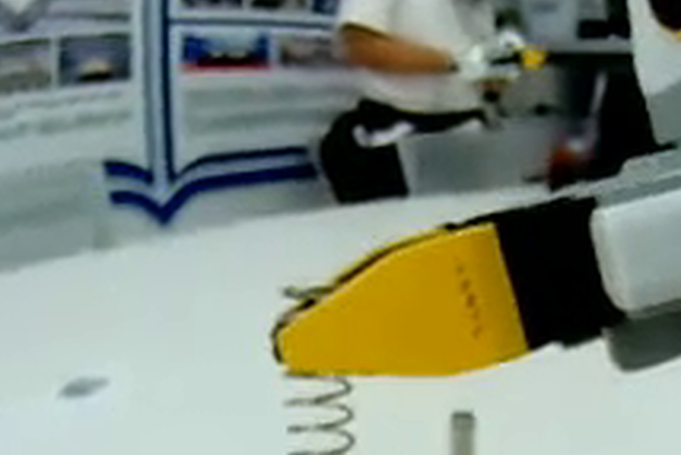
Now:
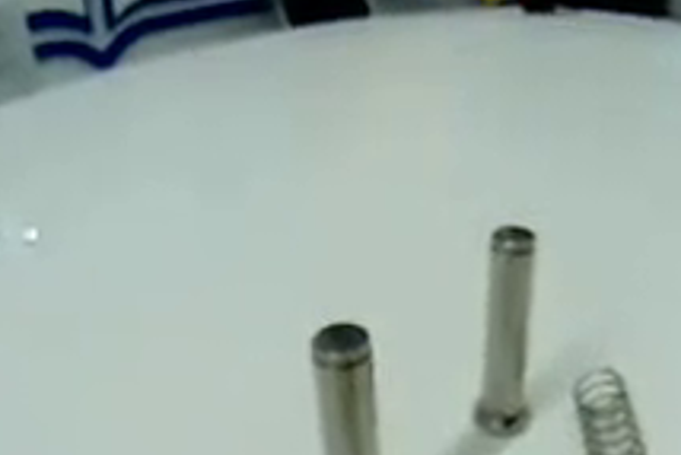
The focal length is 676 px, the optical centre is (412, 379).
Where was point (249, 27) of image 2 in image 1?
[298, 193]
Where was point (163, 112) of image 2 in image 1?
[230, 288]
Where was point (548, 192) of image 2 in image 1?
[526, 377]
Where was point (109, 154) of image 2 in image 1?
[189, 322]
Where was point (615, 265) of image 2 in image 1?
[561, 433]
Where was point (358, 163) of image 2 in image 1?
hidden
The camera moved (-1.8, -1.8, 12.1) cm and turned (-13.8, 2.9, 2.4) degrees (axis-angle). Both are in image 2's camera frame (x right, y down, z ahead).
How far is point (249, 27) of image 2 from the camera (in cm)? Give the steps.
Match in image 1: (298, 193)
Lens distortion: too large to triangulate
Depth ≈ 223.1 cm
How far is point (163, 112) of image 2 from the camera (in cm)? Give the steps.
Match in image 1: (230, 288)
Lens distortion: too large to triangulate
Depth ≈ 56.2 cm
